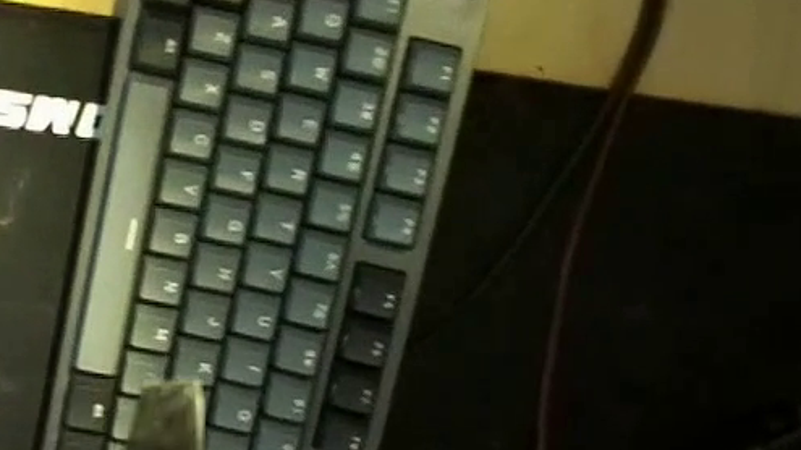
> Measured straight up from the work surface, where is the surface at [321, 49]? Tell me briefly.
It's 3cm up.
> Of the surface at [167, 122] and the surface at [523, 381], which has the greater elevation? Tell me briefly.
It's the surface at [167, 122].
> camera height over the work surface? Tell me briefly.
It's 47cm up.
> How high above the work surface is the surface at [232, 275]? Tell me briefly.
Its height is 3cm.
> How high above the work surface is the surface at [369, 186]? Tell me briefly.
Its height is 3cm.
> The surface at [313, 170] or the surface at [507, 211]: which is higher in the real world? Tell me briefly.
The surface at [313, 170] is higher.
